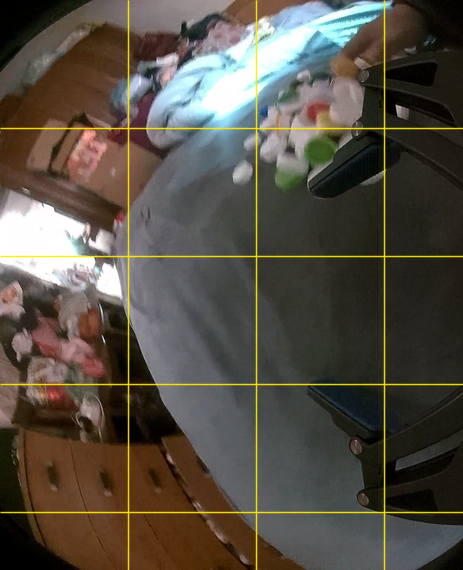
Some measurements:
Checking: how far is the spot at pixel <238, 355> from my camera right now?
173 mm

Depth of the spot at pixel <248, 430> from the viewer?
139 mm

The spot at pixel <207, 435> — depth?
164 mm

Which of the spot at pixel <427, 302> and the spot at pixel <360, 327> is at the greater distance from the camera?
the spot at pixel <360, 327>

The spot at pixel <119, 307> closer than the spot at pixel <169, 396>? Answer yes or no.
no

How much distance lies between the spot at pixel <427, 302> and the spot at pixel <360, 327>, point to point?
43 mm

